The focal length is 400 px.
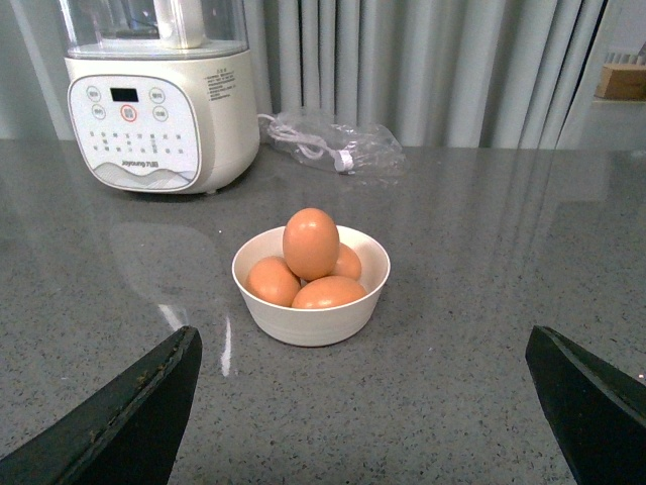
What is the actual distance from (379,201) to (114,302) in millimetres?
325

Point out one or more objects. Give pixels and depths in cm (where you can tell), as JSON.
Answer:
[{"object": "round white bowl", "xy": [312, 319], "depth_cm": 26.4}, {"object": "crumpled clear plastic bag", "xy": [333, 141]}]

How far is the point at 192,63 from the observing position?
16.73 inches

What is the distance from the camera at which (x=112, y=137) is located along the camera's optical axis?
17.98 inches

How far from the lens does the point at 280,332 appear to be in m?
0.285

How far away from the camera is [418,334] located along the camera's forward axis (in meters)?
0.303

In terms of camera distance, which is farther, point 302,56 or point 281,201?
point 302,56

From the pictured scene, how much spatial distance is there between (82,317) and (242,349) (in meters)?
0.140

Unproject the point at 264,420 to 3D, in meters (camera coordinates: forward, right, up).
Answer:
(0.239, -0.035, -0.103)

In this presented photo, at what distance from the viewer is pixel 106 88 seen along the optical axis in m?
0.428

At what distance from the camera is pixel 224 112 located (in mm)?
471

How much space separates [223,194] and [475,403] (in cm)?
40.2

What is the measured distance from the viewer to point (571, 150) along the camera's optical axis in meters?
0.708

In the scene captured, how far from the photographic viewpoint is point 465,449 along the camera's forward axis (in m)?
0.224

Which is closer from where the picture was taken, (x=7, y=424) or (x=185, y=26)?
(x=7, y=424)

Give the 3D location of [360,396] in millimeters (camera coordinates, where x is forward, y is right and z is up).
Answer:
(254, 23, -94)

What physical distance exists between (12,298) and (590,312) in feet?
1.594

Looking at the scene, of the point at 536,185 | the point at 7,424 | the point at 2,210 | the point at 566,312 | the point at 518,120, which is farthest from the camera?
the point at 518,120
